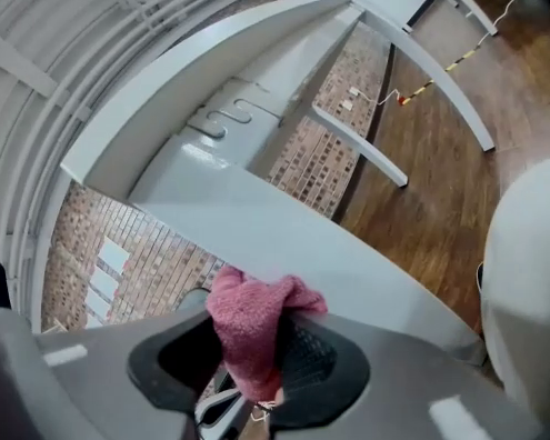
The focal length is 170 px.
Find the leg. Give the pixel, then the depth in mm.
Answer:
[359,265], 108 mm

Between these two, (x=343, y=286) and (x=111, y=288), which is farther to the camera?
(x=111, y=288)

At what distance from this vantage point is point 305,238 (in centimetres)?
10.1

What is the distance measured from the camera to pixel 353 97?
58.27 inches

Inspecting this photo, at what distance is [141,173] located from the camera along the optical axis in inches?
3.28

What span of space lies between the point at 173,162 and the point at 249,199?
0.053 metres

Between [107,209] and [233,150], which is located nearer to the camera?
[233,150]

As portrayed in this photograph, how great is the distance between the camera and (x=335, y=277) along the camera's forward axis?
102mm

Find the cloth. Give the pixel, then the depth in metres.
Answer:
(253,331), 0.080 metres

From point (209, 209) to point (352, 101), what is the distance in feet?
6.639

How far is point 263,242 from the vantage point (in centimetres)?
9.5

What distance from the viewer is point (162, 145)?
0.088 metres

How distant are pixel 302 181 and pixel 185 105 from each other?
1.301 metres

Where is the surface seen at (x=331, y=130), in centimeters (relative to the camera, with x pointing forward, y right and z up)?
(82.0, 30.6, 46.9)

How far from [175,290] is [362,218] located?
1.503m

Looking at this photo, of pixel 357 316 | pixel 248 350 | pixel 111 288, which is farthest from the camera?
pixel 111 288

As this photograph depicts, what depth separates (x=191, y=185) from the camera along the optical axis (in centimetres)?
9.0

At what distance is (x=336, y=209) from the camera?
1372mm

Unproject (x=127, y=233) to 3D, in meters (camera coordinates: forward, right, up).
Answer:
(1.053, -1.189, -0.111)
